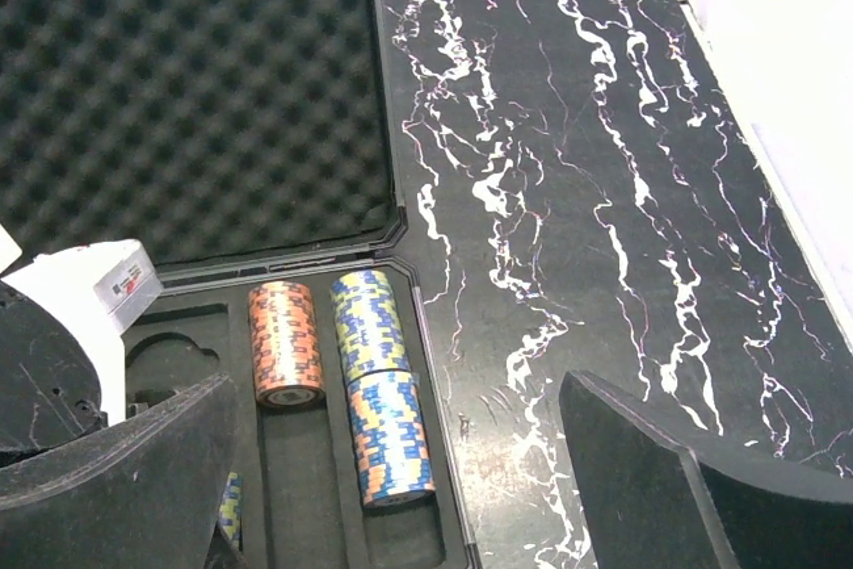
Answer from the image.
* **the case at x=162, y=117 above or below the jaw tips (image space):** above
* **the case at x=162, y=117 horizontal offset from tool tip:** 0.147 meters to the left
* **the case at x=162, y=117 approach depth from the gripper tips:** 0.236 meters
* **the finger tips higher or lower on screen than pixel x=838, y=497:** higher
